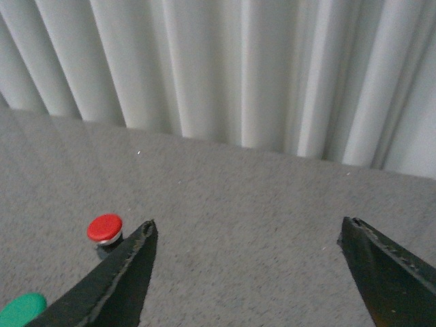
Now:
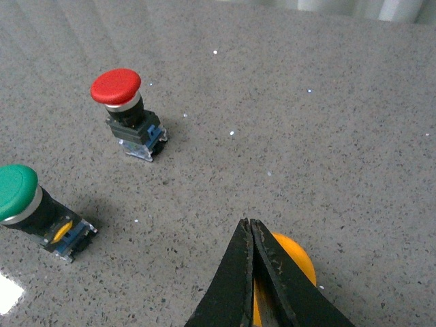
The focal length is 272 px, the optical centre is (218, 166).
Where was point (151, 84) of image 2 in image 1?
[129, 209]
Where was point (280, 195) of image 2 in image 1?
[220, 301]
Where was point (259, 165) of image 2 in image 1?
[206, 277]
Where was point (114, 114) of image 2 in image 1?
[102, 247]
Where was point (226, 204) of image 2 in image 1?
[180, 310]
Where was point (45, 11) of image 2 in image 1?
[47, 143]
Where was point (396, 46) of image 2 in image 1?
[307, 178]
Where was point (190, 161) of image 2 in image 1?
[155, 276]
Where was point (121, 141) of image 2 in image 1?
hidden
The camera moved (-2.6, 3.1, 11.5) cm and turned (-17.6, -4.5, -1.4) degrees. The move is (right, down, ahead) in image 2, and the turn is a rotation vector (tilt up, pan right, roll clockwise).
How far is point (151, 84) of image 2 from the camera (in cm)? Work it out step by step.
Same point in image 1: (129, 209)
Lens distortion: small
Corrected for the turn = (129, 209) rotated by (17.6, 4.5, 1.4) degrees = (152, 123)
Parallax in y = 123 - 84 = 39 px
Pixels from centre = 123 - 166 = -43 px
Depth = (focal length * move down - pixels from centre * move ahead) / parallax = (272 * 3.1 - (-43) * 11.5) / 39 = (843.2 - (-494.5)) / 39 = 1337.7 / 39 = 34.3 cm
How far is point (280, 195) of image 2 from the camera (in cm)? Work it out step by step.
Same point in image 1: (220, 301)
Lens distortion: small
Corrected for the turn = (220, 301) rotated by (17.6, 4.5, 1.4) degrees = (238, 209)
Parallax in x = 238 - 280 = -42 px
Pixels from centre = 238 - 218 = 20 px
Depth = (focal length * move right - pixels from centre * move ahead) / parallax = (272 * (-2.6) - 20 * 11.5) / (-42) = (-707.2 - 230) / (-42) = -937.2 / (-42) = 22.3 cm
